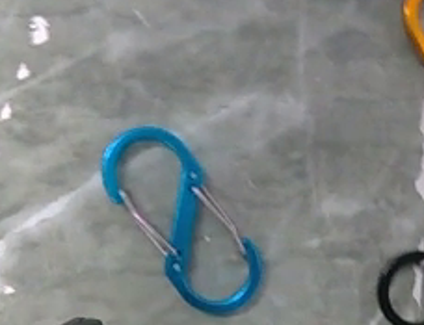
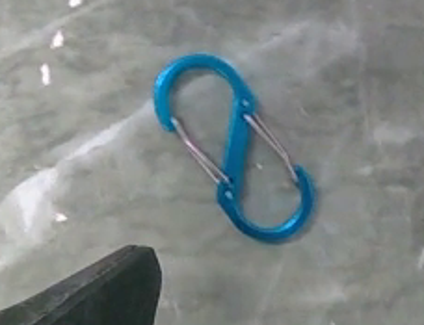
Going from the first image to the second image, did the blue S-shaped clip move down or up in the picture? Up
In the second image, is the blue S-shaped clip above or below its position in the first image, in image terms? Above
